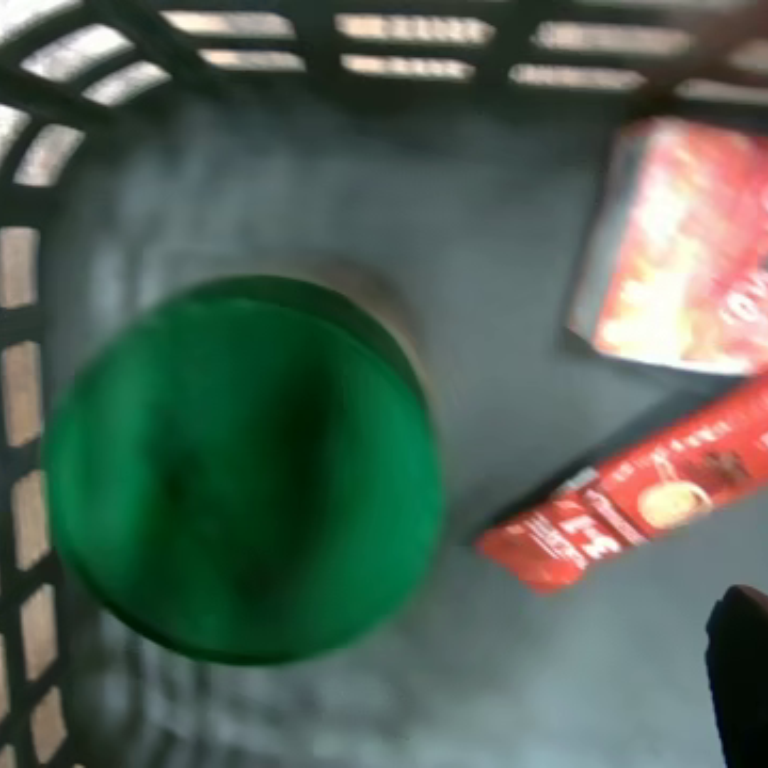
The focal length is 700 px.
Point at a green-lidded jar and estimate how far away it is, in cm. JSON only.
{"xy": [242, 451], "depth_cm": 11.5}
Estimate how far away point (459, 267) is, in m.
0.186
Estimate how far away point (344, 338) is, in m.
0.111
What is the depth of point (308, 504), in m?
0.116
